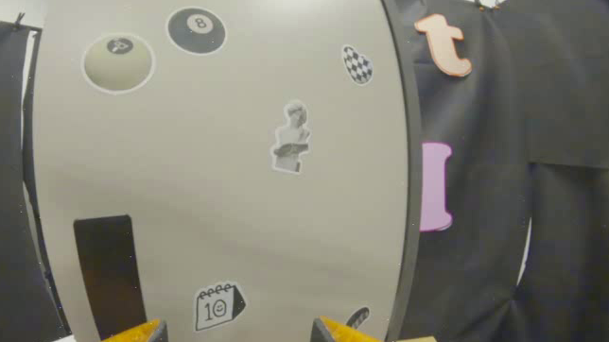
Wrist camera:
- In this picture, how far from the camera is point (0, 82)? A rough figure will do. Write numbers in words.
- Six hundred forty-six millimetres
- what is distance of point (469, 167) to the camera
A rough figure will do. Write numbers in words.
- Eight hundred seventy-five millimetres
- Quick one: depth of point (464, 245)? A rough figure will do. Write numbers in words.
- Eight hundred eighty-one millimetres
- Along the viewing direction, how far away is point (472, 145)? A rough figure will do. Write numbers in words.
- Eight hundred seventy-three millimetres
- I want to know how far point (413, 146) is from the camera. A rough figure will do. Write numbers in words.
- Three hundred fifty-six millimetres
- Point (464, 245) and point (472, 145): distance? A rough figure will do. Write numbers in words.
- Three hundred fifty millimetres
- What's the depth to point (431, 159)? A rough figure will do. Write numbers in words.
- Eight hundred sixty-one millimetres
